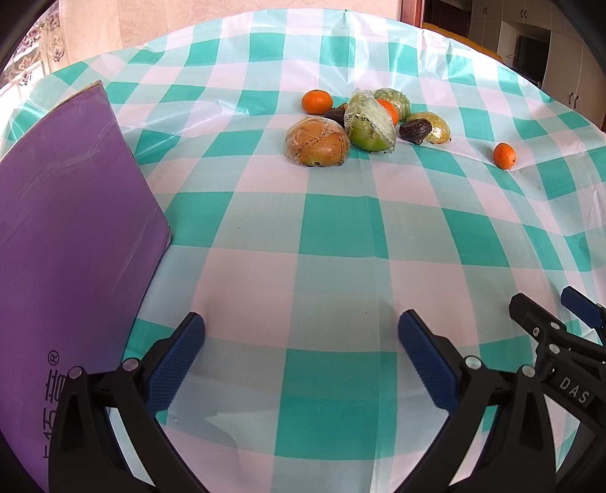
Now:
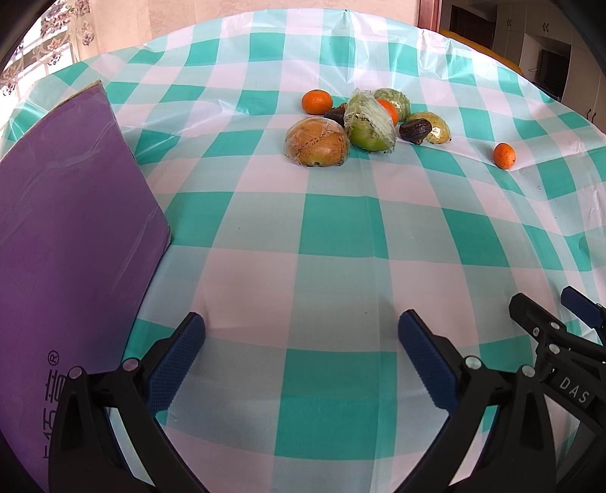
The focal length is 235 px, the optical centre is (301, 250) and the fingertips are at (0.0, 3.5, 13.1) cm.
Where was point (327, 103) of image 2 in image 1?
[327, 103]
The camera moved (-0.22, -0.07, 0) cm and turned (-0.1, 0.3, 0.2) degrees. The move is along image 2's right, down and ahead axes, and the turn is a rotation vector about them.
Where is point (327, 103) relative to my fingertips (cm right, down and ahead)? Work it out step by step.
In image 1: (327, 103)
Lens distortion: too large to triangulate
Estimated depth ≈ 26.7 cm
Right of the camera ≈ 3.3 cm
Down from the camera ≈ -19.4 cm
Offset = (right, down, depth) - fingertips = (3.3, -19.4, 26.7) - (0.0, 3.5, 13.1) = (3.3, -22.9, 13.6) cm
If I closed now, would that point be between the fingertips? no
